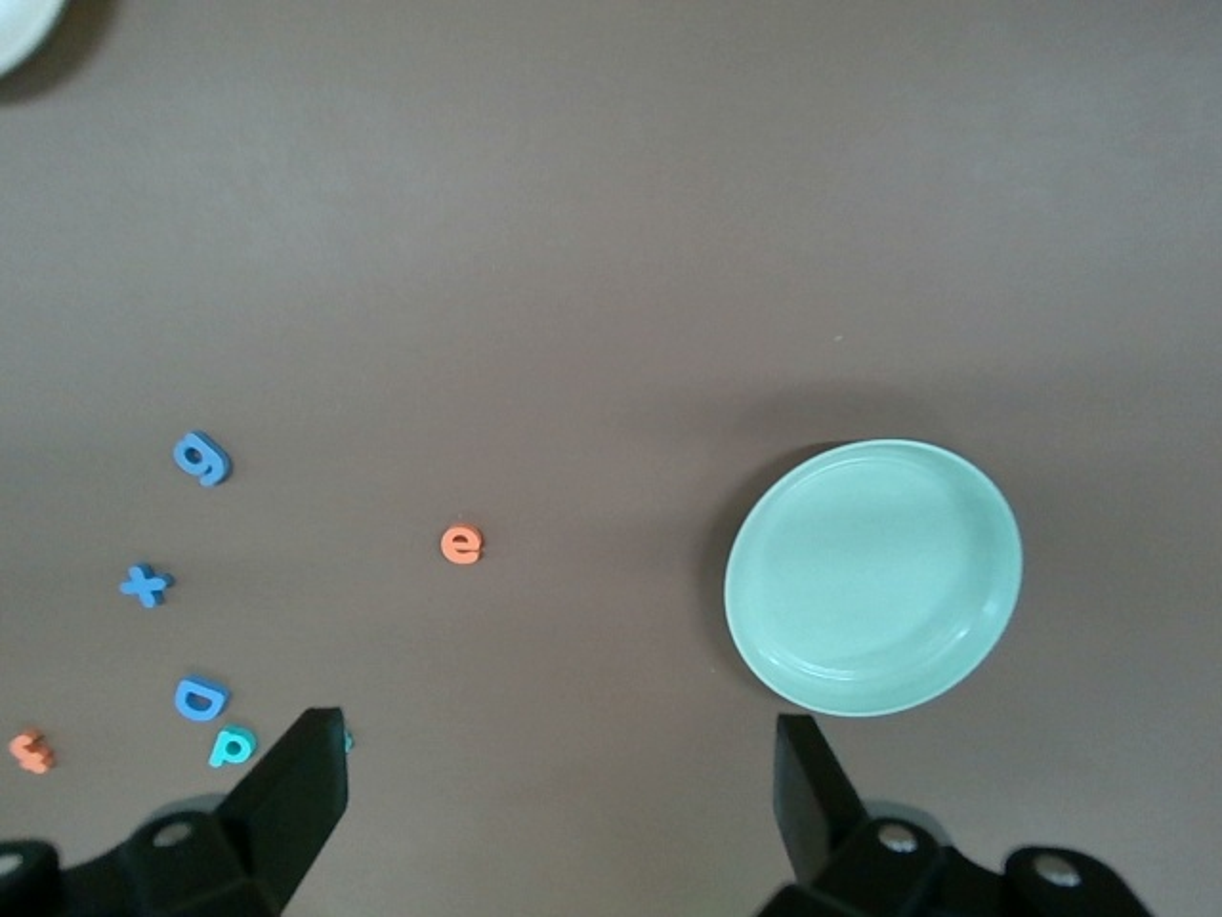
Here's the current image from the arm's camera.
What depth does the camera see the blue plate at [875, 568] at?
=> 50.4 centimeters from the camera.
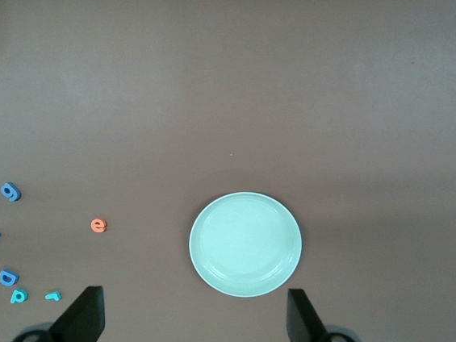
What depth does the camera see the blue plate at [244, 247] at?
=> 57.2 centimeters from the camera.
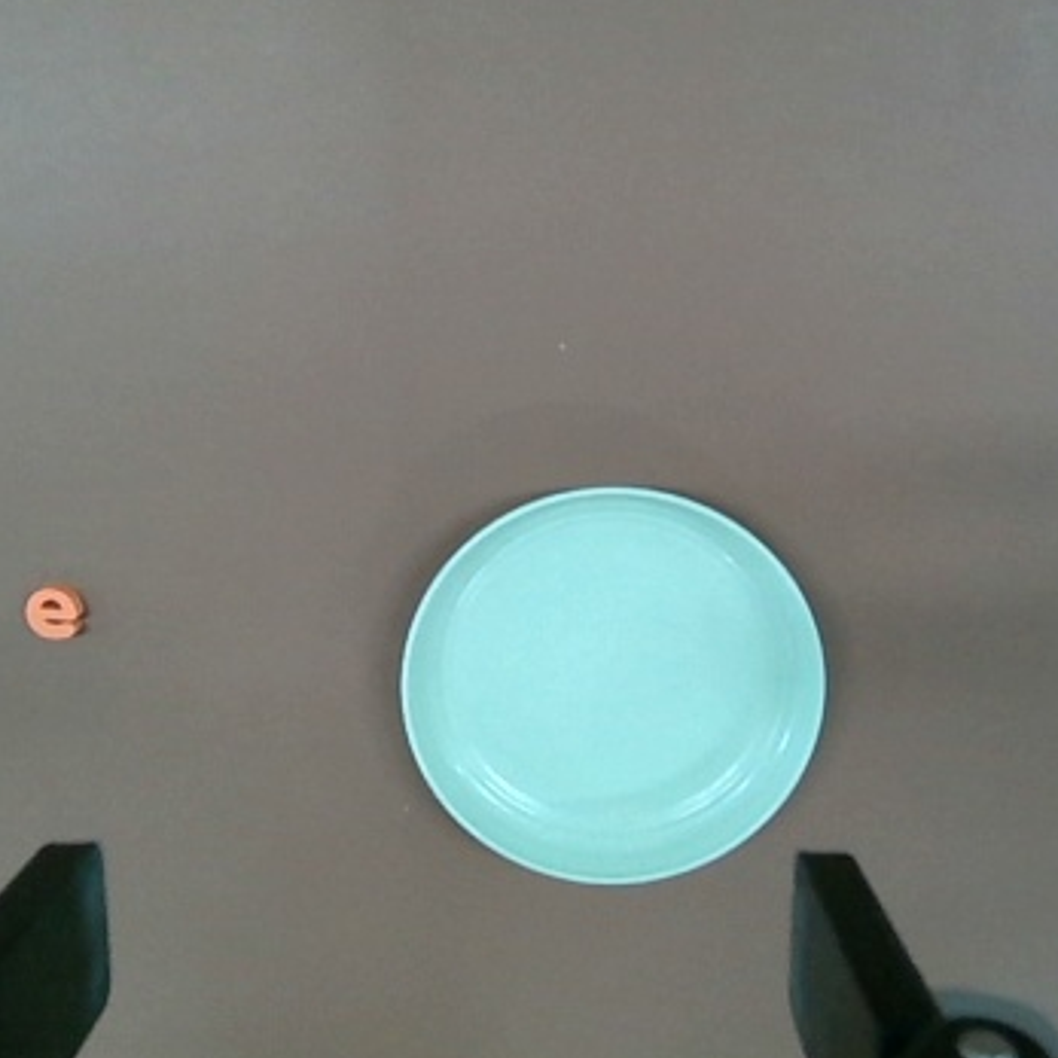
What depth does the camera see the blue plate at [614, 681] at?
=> 57.2 centimeters from the camera.
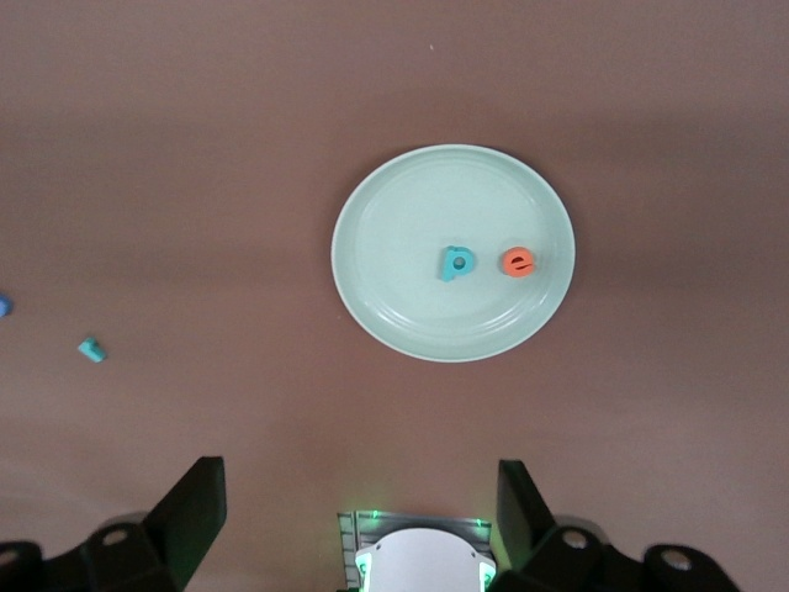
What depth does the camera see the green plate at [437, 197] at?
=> 38.6 centimeters from the camera.
